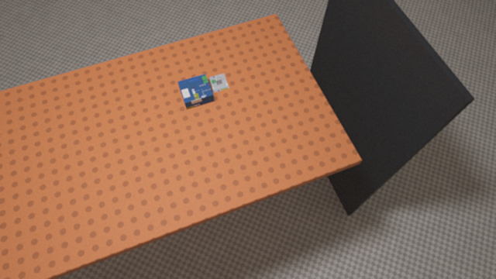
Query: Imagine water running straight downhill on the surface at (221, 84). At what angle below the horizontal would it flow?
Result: roughly 14°
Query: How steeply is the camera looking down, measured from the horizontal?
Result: roughly 63°
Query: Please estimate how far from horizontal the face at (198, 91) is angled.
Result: roughly 0°
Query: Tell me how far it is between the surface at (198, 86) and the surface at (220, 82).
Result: roughly 8 cm
